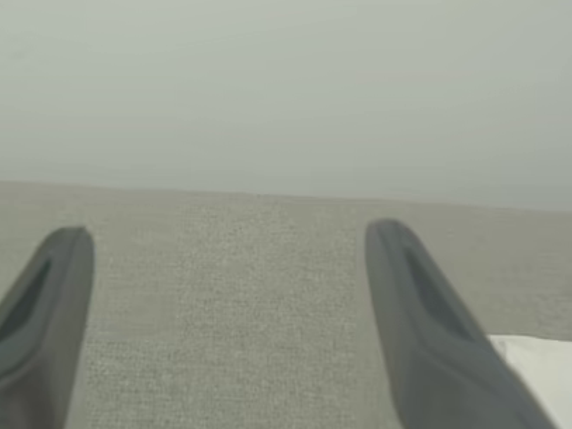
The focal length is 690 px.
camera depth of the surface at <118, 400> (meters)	0.297
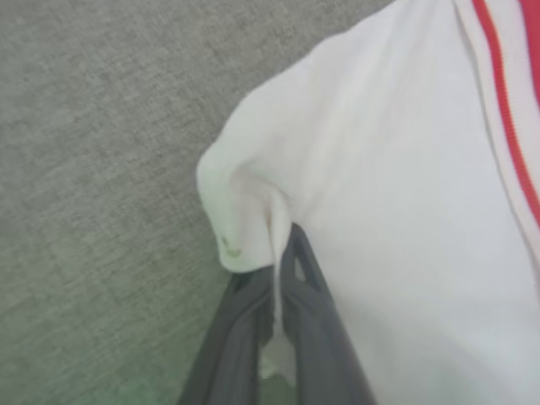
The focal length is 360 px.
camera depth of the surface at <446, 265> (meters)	0.099
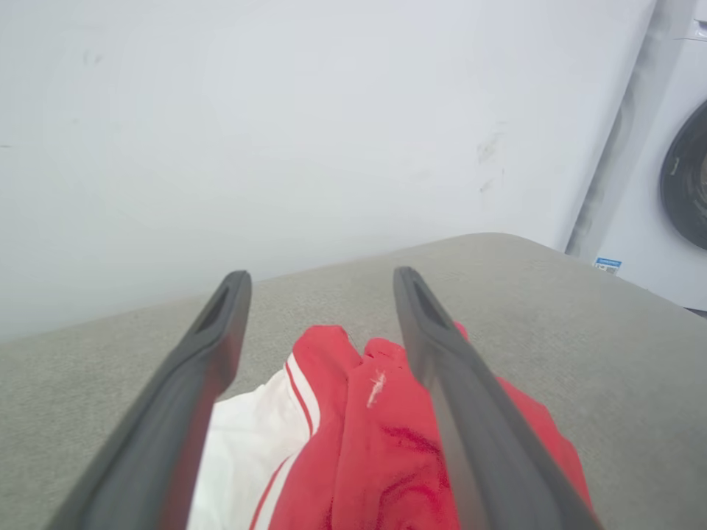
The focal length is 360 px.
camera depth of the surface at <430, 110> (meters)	0.660
